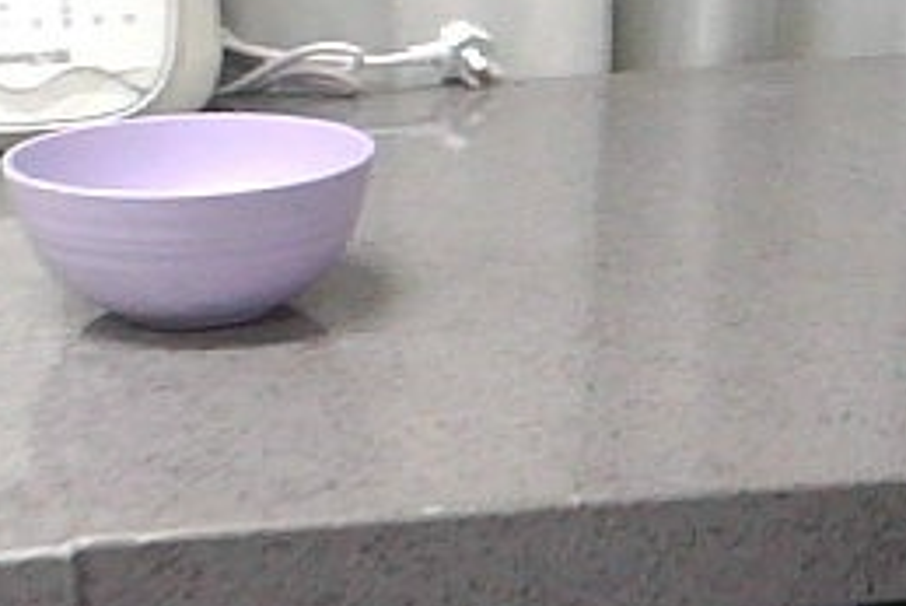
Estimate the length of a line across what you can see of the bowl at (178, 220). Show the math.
Actual size ~ 11.7 cm
Edge pixels: (19, 220), (355, 220)
Size in the image = 355 - 19 = 336 px
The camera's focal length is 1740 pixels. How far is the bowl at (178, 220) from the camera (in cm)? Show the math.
Distance from the camera = focal length * actual size / size in the image = 1740 * 11.7 / 336 = 60.6 cm
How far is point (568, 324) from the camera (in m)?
0.63
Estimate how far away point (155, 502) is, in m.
0.49
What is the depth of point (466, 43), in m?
1.05
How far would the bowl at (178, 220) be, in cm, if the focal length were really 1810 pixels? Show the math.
Distance from the camera = focal length * actual size / size in the image = 1810 * 11.7 / 336 = 63.0 cm
